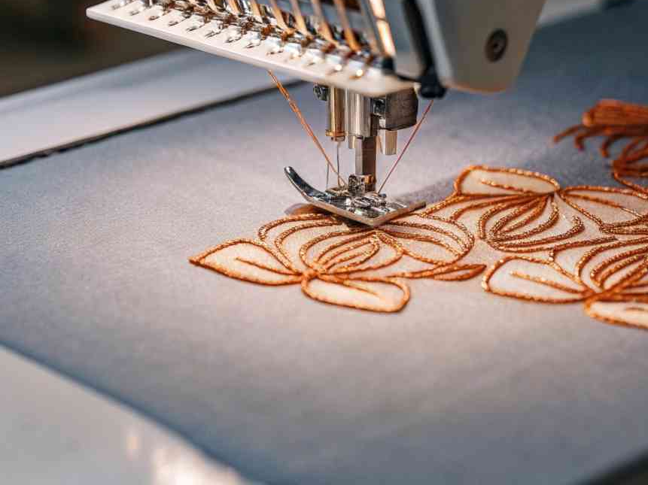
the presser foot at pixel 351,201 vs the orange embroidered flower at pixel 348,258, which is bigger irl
orange embroidered flower
